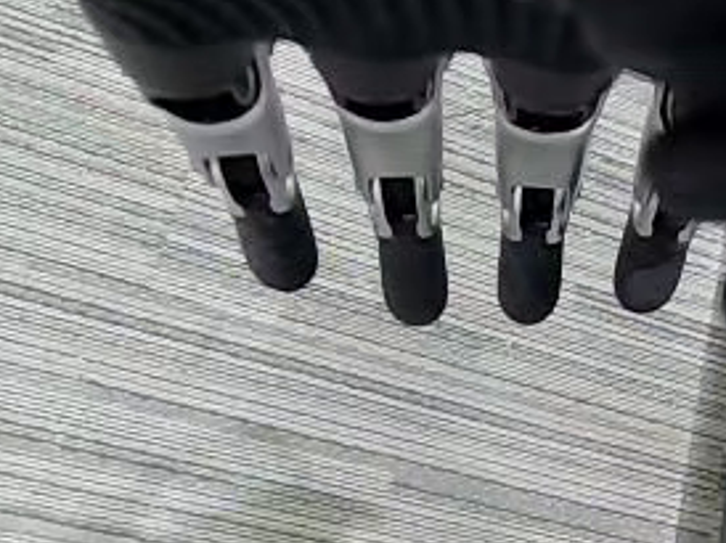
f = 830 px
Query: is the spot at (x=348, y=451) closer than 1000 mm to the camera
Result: yes
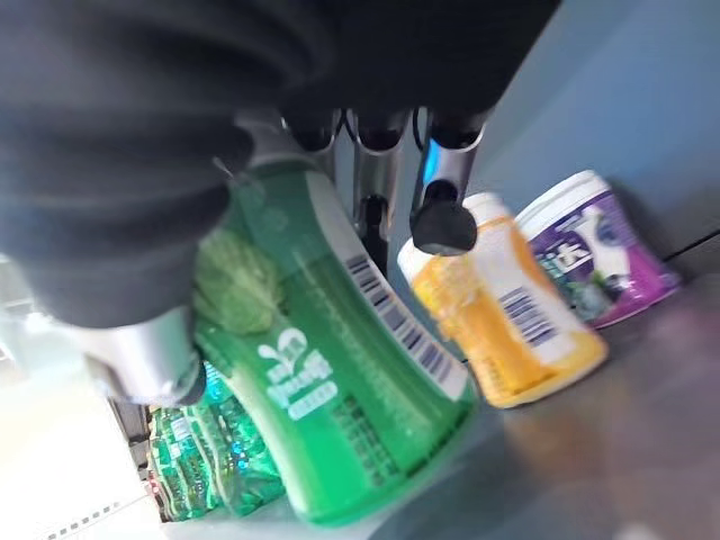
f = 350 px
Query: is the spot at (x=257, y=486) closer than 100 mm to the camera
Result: no
